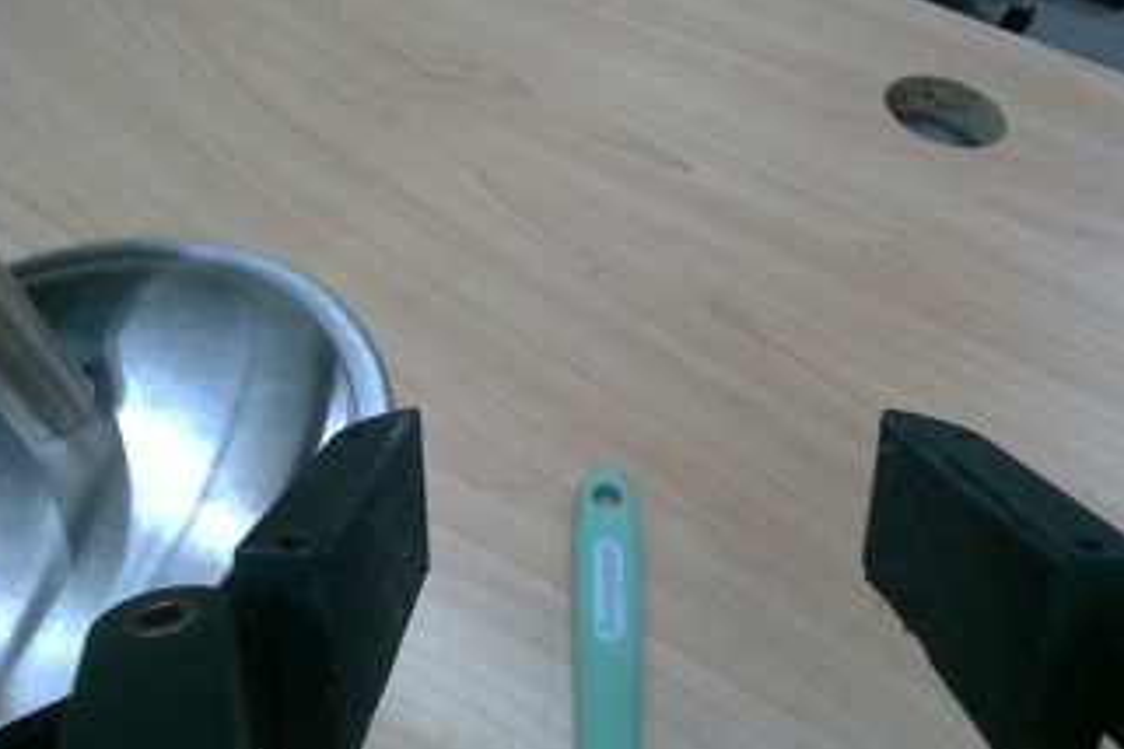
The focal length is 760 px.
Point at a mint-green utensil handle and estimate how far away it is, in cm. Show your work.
Position in the image: (607, 554)
Edges: (576, 651), (639, 651)
Apparent span = 639 - 576 = 63 px
True span ≈ 1.4 cm
Distance = focal length * true span / apparent span = 760 * 1.4 / 63 = 16.9 cm
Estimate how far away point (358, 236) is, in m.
0.240
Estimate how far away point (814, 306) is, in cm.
23.8
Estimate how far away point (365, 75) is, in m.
0.291
